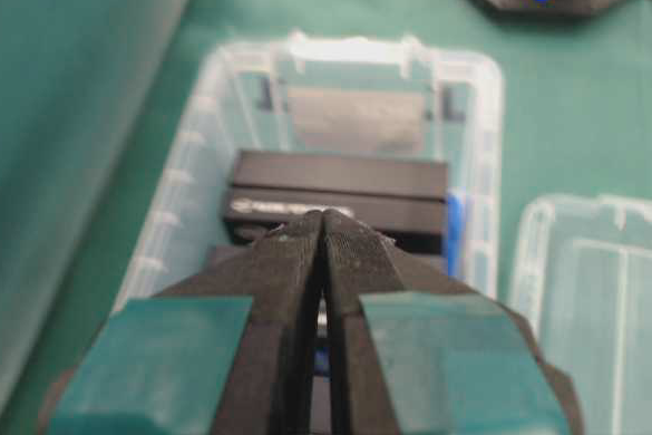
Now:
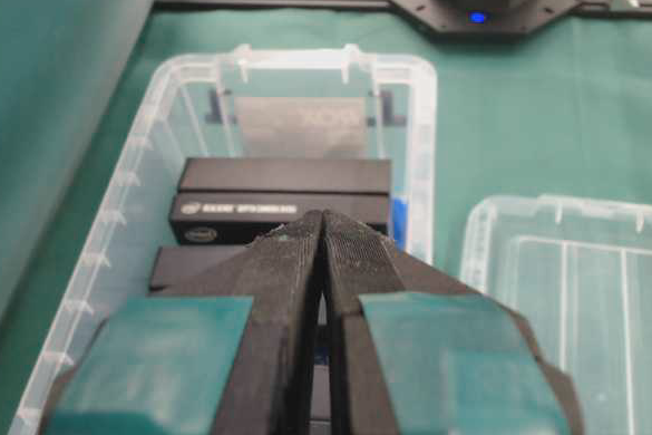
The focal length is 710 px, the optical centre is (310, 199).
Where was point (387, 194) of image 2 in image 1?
[442, 200]
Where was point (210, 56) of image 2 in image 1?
[262, 43]
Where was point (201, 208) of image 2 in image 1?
[252, 205]
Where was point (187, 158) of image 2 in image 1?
[239, 151]
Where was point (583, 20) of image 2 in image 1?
out of view
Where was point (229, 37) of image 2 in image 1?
[280, 6]
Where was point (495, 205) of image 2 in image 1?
[553, 205]
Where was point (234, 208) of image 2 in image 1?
[286, 207]
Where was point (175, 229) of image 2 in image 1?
[228, 226]
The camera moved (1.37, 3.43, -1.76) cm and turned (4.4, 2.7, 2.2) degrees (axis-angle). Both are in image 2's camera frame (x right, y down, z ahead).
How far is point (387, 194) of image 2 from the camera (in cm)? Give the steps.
Match in image 1: (442, 200)
Lens distortion: small
With the camera's turn undone = (442, 200) rotated by (-4.4, -2.7, -2.2) degrees = (409, 250)
Disparity in y = 250 - 194 = 56 px
Pixels from centre = 250 - 199 = 51 px
Depth = (focal length * move down - pixels from centre * move ahead) / disparity = (710 * 3.43 - 51 * (-1.76)) / 56 = (2435.3 - (-89.76)) / 56 = 2525.06 / 56 = 45.1 cm
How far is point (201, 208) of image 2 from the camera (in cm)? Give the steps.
Match in image 1: (252, 205)
Lens distortion: small
With the camera's turn undone = (252, 205) rotated by (-4.4, -2.7, -2.2) degrees = (219, 263)
Disparity in y = 263 - 208 = 55 px
Pixels from centre = 263 - 199 = 64 px
Depth = (focal length * move down - pixels from centre * move ahead) / disparity = (710 * 3.43 - 64 * (-1.76)) / 55 = (2435.3 - (-112.64)) / 55 = 2547.94 / 55 = 46.3 cm
